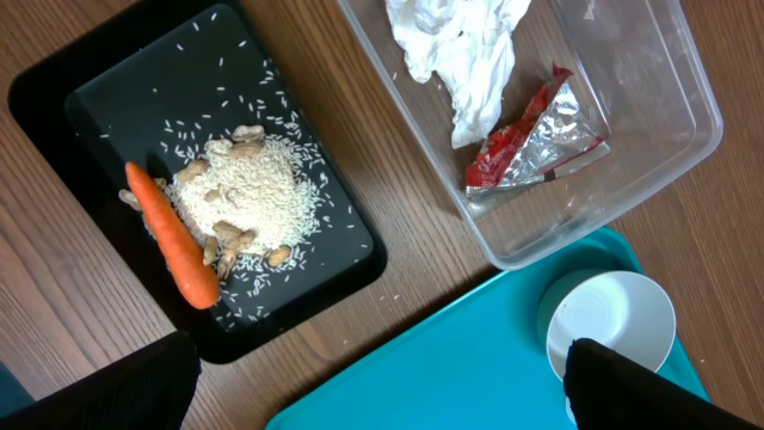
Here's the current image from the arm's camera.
closer to the fingertips — the foil wrapper or the black tray located at (136, 77)?
foil wrapper
Measured from the gripper's fingertips, which is farther: the teal tray located at (460, 375) or the carrot?
teal tray
